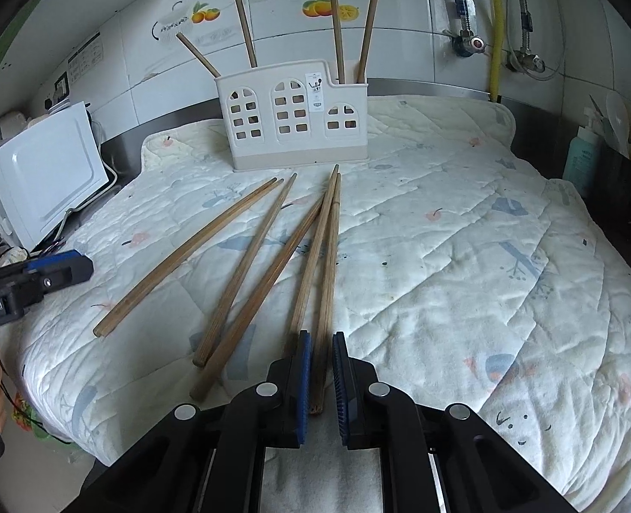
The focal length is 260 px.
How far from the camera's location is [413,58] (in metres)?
0.361

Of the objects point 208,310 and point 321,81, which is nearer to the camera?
point 208,310

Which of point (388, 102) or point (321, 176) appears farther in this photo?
point (388, 102)

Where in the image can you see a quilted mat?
(469, 247)

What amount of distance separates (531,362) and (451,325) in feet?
0.175

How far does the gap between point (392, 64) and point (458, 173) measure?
26.7 centimetres

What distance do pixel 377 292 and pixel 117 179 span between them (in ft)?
2.403

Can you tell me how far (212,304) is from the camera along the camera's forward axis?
0.157m

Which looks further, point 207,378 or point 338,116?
point 338,116

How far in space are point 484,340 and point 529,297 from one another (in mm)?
57

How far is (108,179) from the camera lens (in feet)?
1.681

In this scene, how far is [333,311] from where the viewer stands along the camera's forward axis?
0.144 metres

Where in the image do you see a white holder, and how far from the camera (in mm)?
(293,123), 305 mm

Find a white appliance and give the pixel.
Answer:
(44,174)

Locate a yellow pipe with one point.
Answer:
[497,37]

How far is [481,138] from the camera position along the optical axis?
39.5 centimetres

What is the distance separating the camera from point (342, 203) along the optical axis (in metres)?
0.240

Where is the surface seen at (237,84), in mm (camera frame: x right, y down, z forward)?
(-99, -221, 274)

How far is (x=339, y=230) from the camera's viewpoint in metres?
0.204

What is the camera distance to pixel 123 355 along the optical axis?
0.127m

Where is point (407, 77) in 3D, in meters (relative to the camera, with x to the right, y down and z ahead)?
(0.169, -0.337, 0.388)
